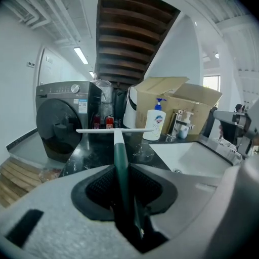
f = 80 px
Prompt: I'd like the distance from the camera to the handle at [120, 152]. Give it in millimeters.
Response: 114 millimeters

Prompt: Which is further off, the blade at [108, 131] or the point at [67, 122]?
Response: the point at [67, 122]

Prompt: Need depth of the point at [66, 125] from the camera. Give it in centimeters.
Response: 47.1 centimeters

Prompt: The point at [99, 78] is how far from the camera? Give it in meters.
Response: 1.757 meters

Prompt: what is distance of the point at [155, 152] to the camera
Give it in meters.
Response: 0.271 meters

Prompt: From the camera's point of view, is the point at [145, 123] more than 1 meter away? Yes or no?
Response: no

